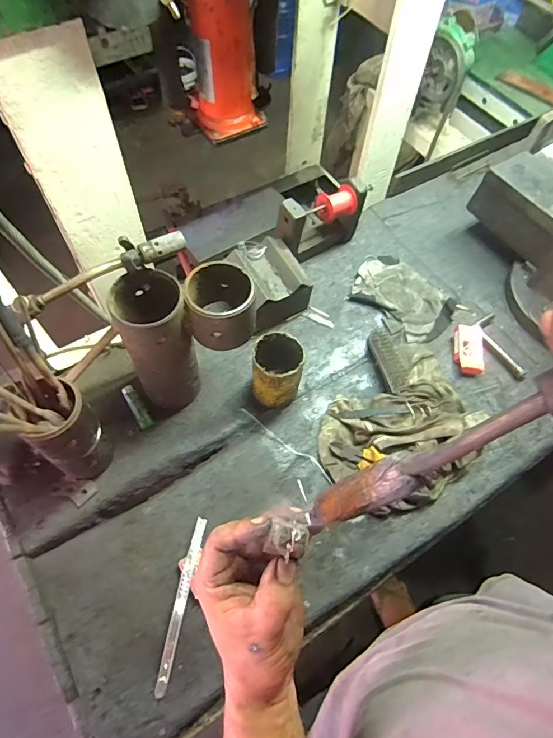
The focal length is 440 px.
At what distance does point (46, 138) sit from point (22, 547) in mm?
567

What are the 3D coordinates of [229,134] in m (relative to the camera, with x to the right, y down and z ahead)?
(-0.092, -0.464, 0.874)

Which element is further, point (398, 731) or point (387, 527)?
point (387, 527)

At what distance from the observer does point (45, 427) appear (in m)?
0.52

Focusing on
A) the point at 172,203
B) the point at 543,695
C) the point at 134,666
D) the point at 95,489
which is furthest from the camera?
the point at 172,203

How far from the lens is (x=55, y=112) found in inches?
23.23

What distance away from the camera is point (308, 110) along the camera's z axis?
1.22m

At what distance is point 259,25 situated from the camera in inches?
32.76

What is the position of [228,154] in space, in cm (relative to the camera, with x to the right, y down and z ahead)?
(-23.8, -105.1, 217.2)

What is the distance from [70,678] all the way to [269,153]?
7.227 ft

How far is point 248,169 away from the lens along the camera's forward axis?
87.04 inches

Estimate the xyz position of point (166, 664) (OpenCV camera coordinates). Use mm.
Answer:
(-139, 374, 560)

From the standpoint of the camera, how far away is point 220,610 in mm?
334

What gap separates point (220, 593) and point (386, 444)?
398 millimetres

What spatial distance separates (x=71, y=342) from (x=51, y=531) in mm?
303

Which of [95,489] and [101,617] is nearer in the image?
[101,617]

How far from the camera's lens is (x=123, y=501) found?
0.65 m

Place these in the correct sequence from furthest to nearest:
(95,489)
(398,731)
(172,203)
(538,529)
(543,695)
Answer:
(538,529), (172,203), (95,489), (398,731), (543,695)

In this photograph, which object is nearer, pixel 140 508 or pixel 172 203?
pixel 140 508

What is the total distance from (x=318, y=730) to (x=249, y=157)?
7.364 ft

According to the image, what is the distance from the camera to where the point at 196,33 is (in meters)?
0.74

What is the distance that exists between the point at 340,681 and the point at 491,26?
210.6cm

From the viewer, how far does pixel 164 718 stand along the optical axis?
1.736 feet
